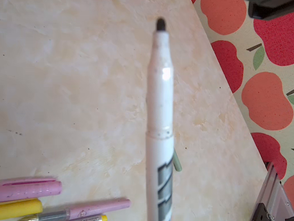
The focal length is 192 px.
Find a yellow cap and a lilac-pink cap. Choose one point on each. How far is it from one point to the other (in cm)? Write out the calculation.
Yellow cap: pixel (14, 209), depth: about 17.6 cm
Lilac-pink cap: pixel (25, 189), depth: about 18.6 cm
Gap in the image plane: about 1.5 cm
Depth gap = 18.6 - 17.6 = 1.0 cm
Total distance = sqrt(gap in the image plane^2 + depth gap^2) = sqrt(1.5^2 + 1.0^2) = 1.8 cm
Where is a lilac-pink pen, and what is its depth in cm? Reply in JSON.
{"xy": [89, 208], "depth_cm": 22.0}
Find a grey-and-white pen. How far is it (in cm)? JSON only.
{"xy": [159, 134], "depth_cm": 6.4}
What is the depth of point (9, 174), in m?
0.19
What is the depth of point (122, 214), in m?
0.26
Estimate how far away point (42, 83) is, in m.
0.24
